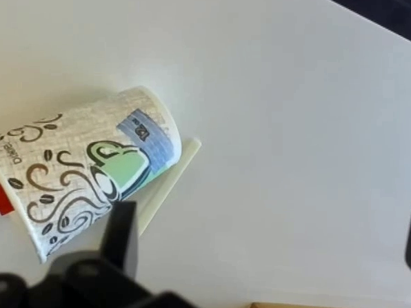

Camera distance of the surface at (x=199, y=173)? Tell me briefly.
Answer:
It's about 0.422 m away.
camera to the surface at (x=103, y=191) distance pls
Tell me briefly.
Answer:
The depth is 0.305 m.
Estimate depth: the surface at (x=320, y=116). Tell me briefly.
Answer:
Somewhere near 0.464 m.
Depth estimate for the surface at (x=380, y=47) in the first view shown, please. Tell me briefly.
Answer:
That's 0.468 m.
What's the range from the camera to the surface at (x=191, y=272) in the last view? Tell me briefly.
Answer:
Approximately 0.452 m.
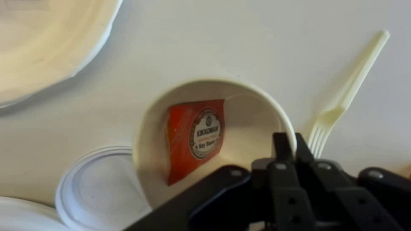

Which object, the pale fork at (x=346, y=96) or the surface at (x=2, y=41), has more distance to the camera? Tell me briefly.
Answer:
That's the pale fork at (x=346, y=96).
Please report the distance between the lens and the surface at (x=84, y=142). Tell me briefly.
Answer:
It's 0.267 m away.
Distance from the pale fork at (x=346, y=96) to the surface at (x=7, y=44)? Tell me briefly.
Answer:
Just about 0.298 m.
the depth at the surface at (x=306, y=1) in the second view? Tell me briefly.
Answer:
Roughly 0.273 m from the viewpoint.
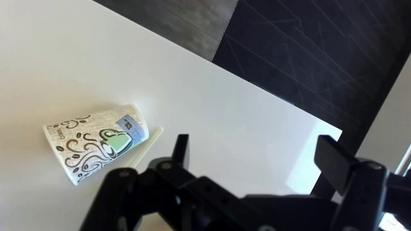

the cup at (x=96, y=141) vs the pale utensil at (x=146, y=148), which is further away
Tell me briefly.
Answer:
It would be the pale utensil.
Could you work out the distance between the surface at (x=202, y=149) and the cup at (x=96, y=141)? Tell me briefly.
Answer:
Around 0.226 m, point to point.
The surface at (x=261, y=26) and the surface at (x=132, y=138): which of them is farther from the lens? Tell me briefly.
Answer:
The surface at (x=261, y=26) is the more distant one.
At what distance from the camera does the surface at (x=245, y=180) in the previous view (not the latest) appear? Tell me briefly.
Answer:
It's about 0.116 m away.
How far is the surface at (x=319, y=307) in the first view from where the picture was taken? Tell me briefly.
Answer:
I'd estimate 0.543 m.
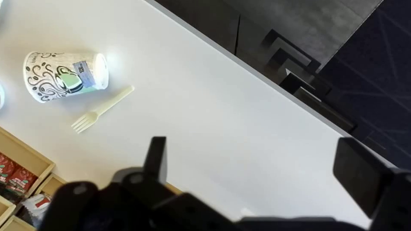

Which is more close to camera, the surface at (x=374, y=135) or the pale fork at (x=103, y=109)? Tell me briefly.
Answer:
Should be the pale fork at (x=103, y=109).
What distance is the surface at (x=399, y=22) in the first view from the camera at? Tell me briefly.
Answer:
Roughly 1.560 m from the viewpoint.
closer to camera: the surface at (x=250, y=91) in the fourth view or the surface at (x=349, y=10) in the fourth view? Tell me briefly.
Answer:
Should be the surface at (x=250, y=91) in the fourth view.
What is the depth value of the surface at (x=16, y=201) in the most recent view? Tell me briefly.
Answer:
That's 0.590 m.
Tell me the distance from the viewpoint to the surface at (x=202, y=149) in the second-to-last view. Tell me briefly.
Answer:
I'd estimate 0.478 m.
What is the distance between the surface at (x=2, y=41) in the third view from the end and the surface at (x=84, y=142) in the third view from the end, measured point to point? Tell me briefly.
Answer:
About 0.093 m, straight-line.
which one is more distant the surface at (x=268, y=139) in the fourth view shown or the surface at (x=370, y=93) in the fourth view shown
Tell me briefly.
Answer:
Farther: the surface at (x=370, y=93) in the fourth view shown
